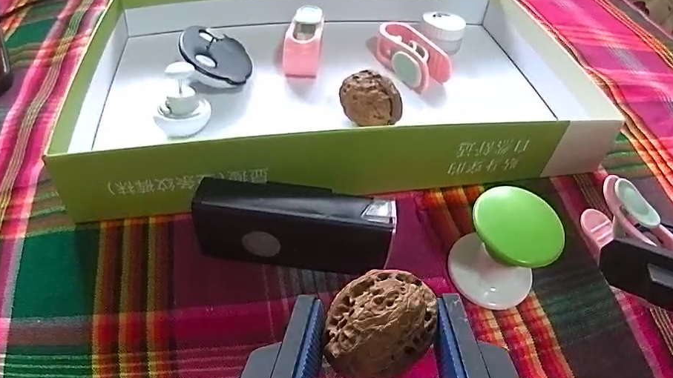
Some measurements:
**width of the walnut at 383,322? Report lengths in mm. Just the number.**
31

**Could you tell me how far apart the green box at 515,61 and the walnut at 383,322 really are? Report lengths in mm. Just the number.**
217

